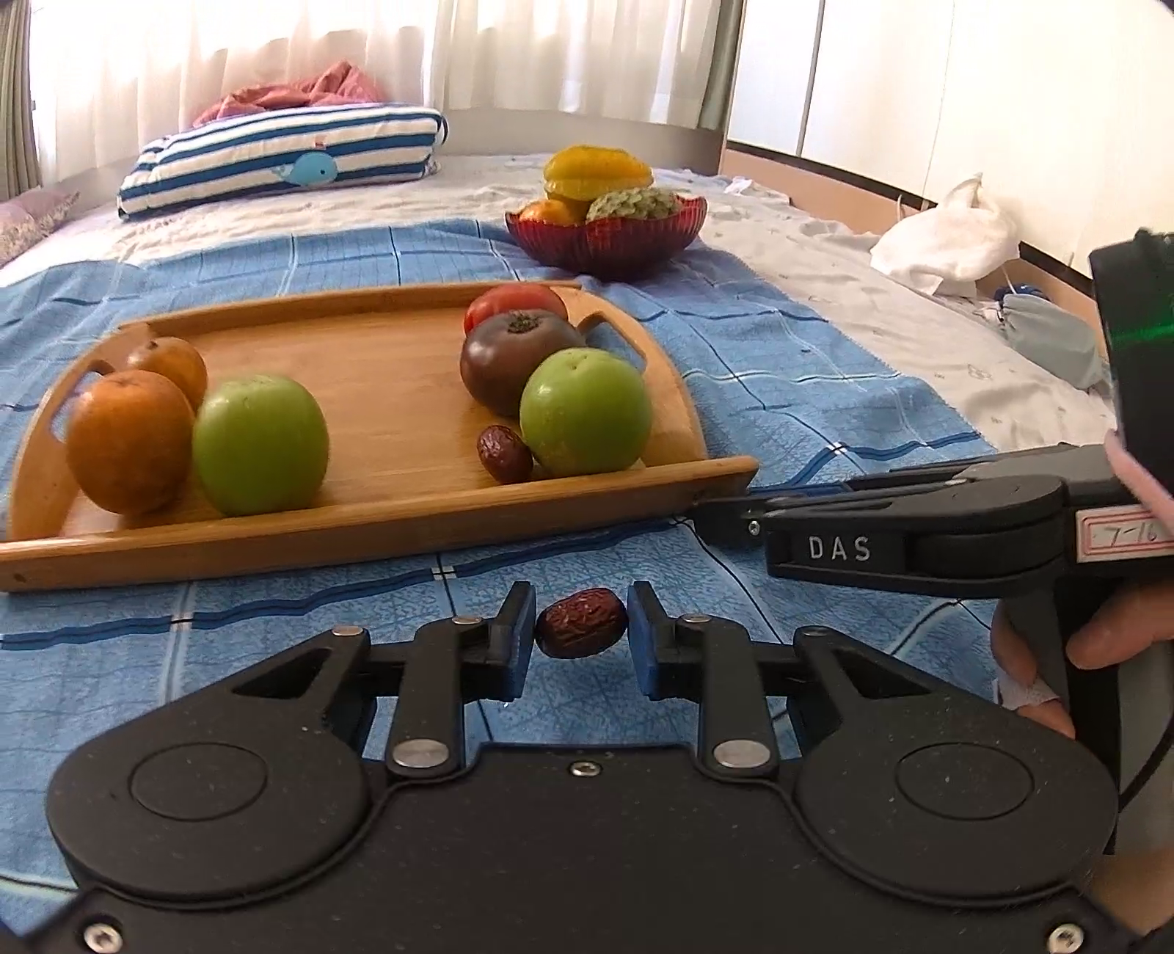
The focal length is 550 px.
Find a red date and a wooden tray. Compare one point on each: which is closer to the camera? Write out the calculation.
Red date: at (580, 633), depth ≈ 13.7 cm
Wooden tray: at (395, 514), depth ≈ 19.2 cm
Depths: 13.7 < 19.2
Answer: red date
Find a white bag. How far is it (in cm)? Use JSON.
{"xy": [947, 243], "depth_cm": 71.1}
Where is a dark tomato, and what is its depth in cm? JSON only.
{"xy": [513, 360], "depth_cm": 26.3}
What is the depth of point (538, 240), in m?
0.52
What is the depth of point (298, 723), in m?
0.06
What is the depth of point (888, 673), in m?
0.08
